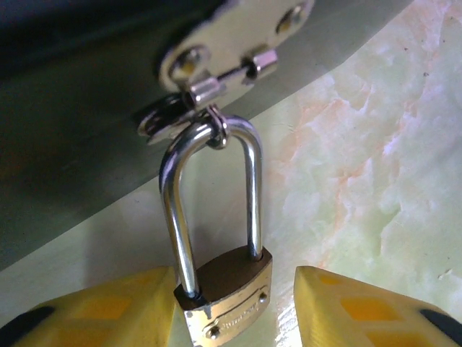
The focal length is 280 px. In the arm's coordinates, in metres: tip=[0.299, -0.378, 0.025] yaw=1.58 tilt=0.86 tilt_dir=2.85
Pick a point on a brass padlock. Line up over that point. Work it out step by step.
Brass padlock: at (227, 290)
Going straight down, the gripper lands at: (234, 262)
Error right in the picture ~ -0.007 m
Error up in the picture ~ -0.008 m
Picture right, in the arm's axes = (cos(yaw), sin(yaw)) = (cos(1.58), sin(1.58)) = (-0.009, 1.000)
Picture up, in the arm's axes = (-sin(yaw), cos(yaw)) = (-1.000, -0.009)
Move = error right * picture right + error up * picture up = -0.007 * (-0.009, 1.000) + (-0.008) * (-1.000, -0.009) = (0.008, -0.007) m
Goal = tip + move = (0.299, -0.378) + (0.008, -0.007) = (0.307, -0.385) m
Distance to move = sqrt(0.008**2 + (-0.007)**2) = 0.011 m
Lined up before moving (within 0.02 m)? 0.011 < 0.02, so yes
